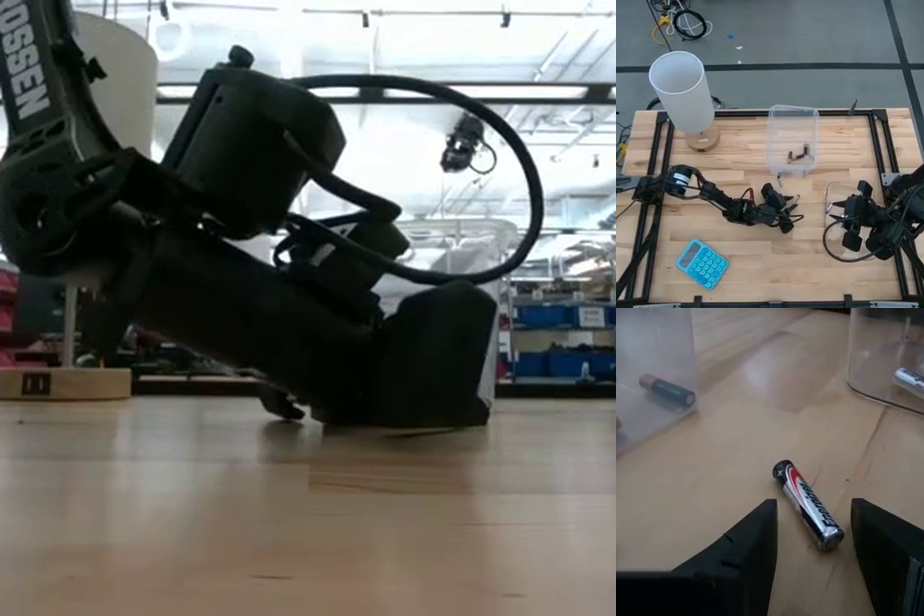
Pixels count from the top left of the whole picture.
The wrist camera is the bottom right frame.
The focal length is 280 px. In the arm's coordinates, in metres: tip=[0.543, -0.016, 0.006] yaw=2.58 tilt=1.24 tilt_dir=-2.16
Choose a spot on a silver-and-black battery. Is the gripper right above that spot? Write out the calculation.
Silver-and-black battery: at (807, 505)
Going straight down, the gripper lands at: (811, 512)
Gap right in the picture: about -0.001 m
Gap up in the picture: about 0.003 m
Picture right, in the arm's axes = (cos(yaw), sin(yaw)) = (cos(2.58), sin(2.58)) = (-0.846, 0.533)
Picture up, in the arm's axes = (-sin(yaw), cos(yaw)) = (-0.533, -0.846)
Move = gap right * picture right + gap up * picture up = -0.001 * (-0.846, 0.533) + 0.003 * (-0.533, -0.846) = (-0.001, -0.003) m
Target = tip + move = (0.543, -0.016) + (-0.001, -0.003) = (0.542, -0.019) m
Distance to move = sqrt((-0.001)^2 + (-0.003)^2) = 0.003 m
Lined up (within 0.02 m)? 0.003 < 0.02, so yes
